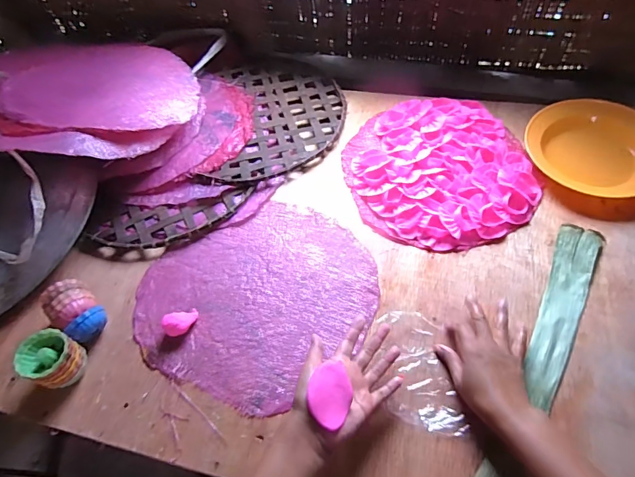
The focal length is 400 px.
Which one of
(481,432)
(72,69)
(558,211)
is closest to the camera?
(481,432)

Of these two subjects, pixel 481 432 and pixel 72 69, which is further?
pixel 72 69

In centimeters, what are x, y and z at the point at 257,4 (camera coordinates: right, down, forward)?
(-14.3, -55.7, 94.6)

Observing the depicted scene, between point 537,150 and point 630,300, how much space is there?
0.963 ft

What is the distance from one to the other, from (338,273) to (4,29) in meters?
1.229

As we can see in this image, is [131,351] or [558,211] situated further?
[558,211]

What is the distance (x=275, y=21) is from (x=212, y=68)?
20.5 cm

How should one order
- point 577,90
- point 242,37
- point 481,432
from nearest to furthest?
1. point 481,432
2. point 577,90
3. point 242,37

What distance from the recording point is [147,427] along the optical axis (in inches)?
20.10

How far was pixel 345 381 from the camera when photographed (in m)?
0.443

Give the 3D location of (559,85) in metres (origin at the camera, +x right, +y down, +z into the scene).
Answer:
(0.525, -0.330, 0.862)

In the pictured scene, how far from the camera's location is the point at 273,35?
1.003m

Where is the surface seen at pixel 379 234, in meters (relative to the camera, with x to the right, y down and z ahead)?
(0.102, -0.007, 0.659)

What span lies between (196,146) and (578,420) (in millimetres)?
729

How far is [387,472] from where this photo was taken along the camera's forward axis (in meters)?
0.469

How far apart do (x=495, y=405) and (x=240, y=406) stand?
311 millimetres

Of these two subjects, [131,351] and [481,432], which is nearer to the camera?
[481,432]

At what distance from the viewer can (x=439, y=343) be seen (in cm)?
55.4

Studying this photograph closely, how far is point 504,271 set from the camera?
23.94 inches

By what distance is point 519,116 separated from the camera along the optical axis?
29.92 inches

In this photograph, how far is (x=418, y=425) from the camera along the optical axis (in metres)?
0.492

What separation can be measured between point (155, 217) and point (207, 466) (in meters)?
0.408

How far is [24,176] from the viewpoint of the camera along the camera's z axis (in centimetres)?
60.2
